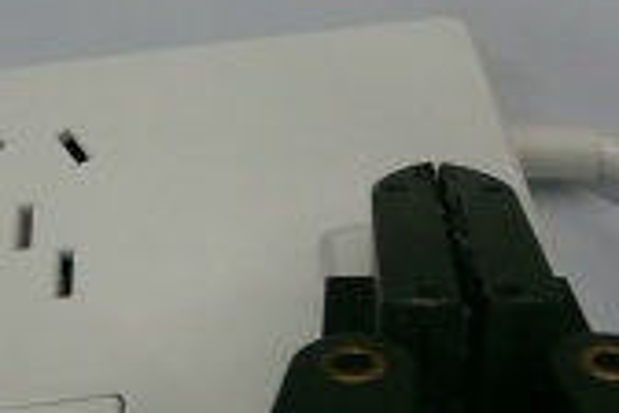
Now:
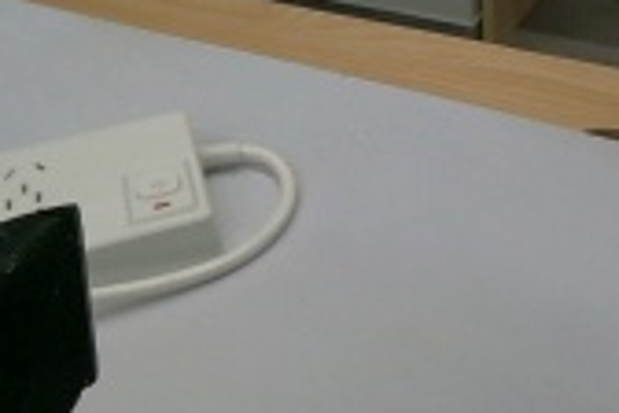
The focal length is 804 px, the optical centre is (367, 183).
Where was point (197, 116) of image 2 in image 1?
out of view
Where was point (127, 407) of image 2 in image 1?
out of view
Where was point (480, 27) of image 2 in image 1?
out of view
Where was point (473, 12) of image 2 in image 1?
out of view
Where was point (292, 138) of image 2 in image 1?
out of view
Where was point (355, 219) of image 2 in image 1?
out of view
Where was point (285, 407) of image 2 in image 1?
out of view
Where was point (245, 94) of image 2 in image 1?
out of view
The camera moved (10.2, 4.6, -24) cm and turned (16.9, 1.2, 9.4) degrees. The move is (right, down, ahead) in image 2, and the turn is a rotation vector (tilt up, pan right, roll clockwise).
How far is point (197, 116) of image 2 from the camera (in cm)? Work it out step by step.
Match in image 1: out of view, so can't triangulate
Estimated depth: about 43.3 cm
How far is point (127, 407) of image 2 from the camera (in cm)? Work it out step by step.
Match in image 1: out of view, so can't triangulate
Estimated depth: about 28.6 cm
